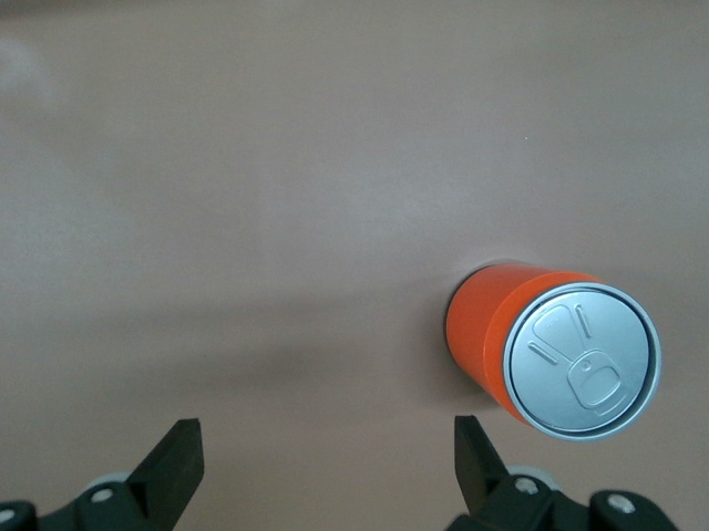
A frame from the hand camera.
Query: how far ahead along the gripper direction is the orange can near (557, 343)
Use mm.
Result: ~257 mm
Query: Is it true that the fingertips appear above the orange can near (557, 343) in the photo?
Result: no
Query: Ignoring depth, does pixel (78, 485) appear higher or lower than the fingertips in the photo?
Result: lower
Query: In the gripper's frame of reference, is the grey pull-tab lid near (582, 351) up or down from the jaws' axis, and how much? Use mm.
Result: 55 mm down
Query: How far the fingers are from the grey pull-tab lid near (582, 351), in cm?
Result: ~35.5 cm
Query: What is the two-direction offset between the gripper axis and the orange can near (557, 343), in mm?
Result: 214 mm right / 47 mm down
